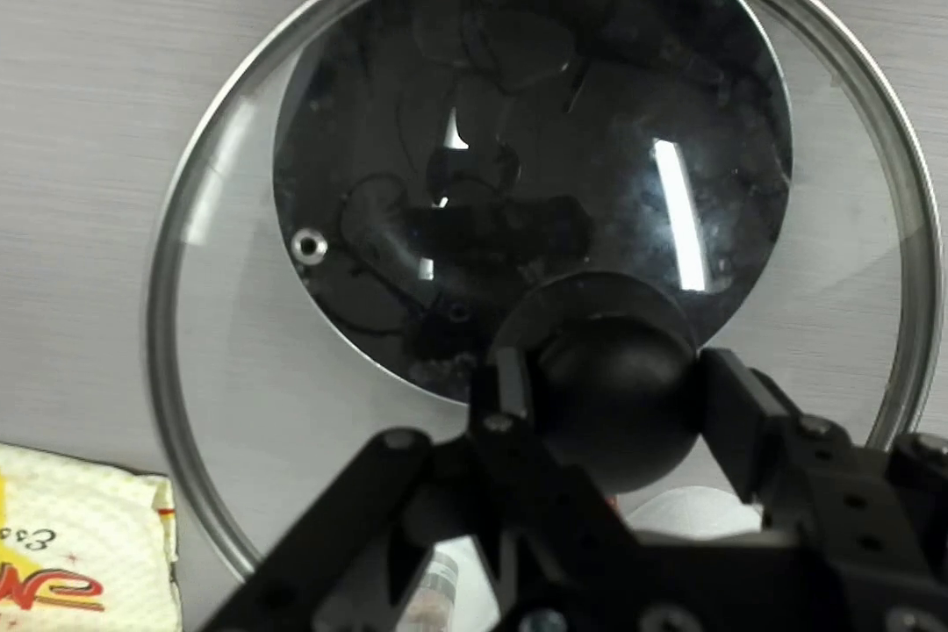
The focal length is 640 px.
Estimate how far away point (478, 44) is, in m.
0.192
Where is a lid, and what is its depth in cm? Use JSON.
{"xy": [455, 152], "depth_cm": 19.7}
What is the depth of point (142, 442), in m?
0.531
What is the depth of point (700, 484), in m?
0.536
